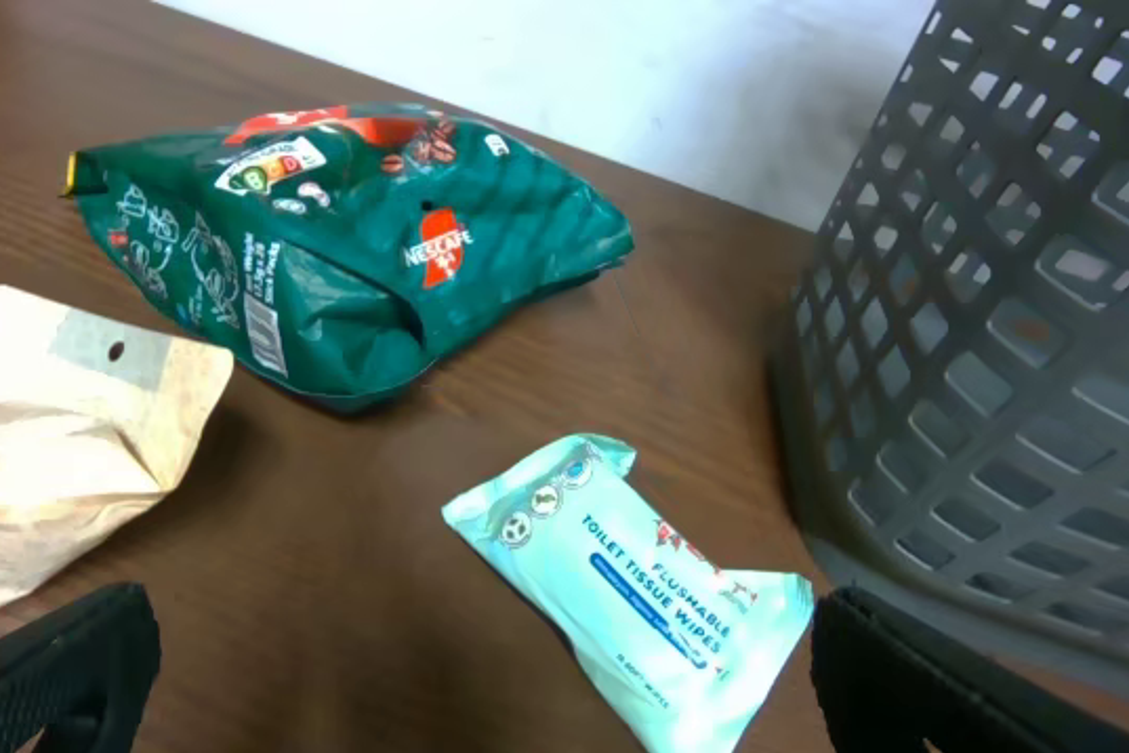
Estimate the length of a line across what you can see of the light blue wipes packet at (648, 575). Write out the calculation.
True size ≈ 11.4 cm
Edge pixels: (539, 451), (760, 702)
Size in pixels = √((760 − 539)² + (702 − 451)²) = 334 px
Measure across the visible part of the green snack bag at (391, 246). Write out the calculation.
True size ≈ 22.9 cm
Edge pixels: (145, 294), (610, 204)
Size in pixels = √((610 − 145)² + (294 − 204)²) = 474 px
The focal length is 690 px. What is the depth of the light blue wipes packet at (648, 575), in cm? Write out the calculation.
Depth = focal length × true size ÷ size in pixels = 690 × 11.4 ÷ 334 = 23.6 cm
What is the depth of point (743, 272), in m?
0.508
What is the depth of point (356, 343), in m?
0.266
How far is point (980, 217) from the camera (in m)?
0.233
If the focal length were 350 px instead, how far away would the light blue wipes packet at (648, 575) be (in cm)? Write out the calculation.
Depth = focal length × true size ÷ size in pixels = 350 × 11.4 ÷ 334 = 11.9 cm
